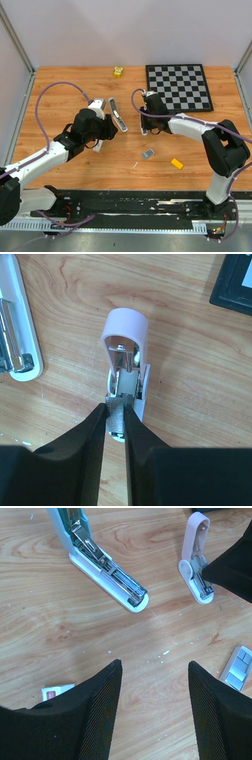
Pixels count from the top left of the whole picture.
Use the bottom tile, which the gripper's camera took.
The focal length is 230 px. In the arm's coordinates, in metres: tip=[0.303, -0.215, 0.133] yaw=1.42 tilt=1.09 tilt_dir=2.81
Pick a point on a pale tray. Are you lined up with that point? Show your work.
Pale tray: at (239, 666)
Spot straight below the gripper: (120, 670)
Offset right in the picture: about 0.159 m
Offset up in the picture: about 0.009 m
Picture right, in the arm's axes = (cos(yaw), sin(yaw)) = (cos(1.42), sin(1.42)) = (0.150, 0.989)
Picture up, in the arm's axes = (-sin(yaw), cos(yaw)) = (-0.989, 0.150)
Move = offset right * picture right + offset up * picture up = 0.159 * (0.150, 0.989) + 0.009 * (-0.989, 0.150) = (0.015, 0.159) m
Target = tip + move = (0.303, -0.215) + (0.015, 0.159) = (0.318, -0.056) m
Distance to move = sqrt(0.015^2 + 0.159^2) = 0.160 m
Lined up (within 0.02 m)? 0.160 >= 0.02, so no
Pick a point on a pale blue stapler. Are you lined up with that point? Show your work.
Pale blue stapler: at (106, 571)
Spot straight below the gripper: (120, 670)
Offset right in the picture: about -0.025 m
Offset up in the picture: about 0.104 m
Picture right, in the arm's axes = (cos(yaw), sin(yaw)) = (cos(1.42), sin(1.42)) = (0.150, 0.989)
Picture up, in the arm's axes = (-sin(yaw), cos(yaw)) = (-0.989, 0.150)
Move = offset right * picture right + offset up * picture up = -0.025 * (0.150, 0.989) + 0.104 * (-0.989, 0.150) = (-0.107, -0.009) m
Target = tip + move = (0.303, -0.215) + (-0.107, -0.009) = (0.196, -0.224) m
Distance to move = sqrt((-0.107)^2 + (-0.009)^2) = 0.107 m
Lined up (within 0.02 m)? 0.107 >= 0.02, so no
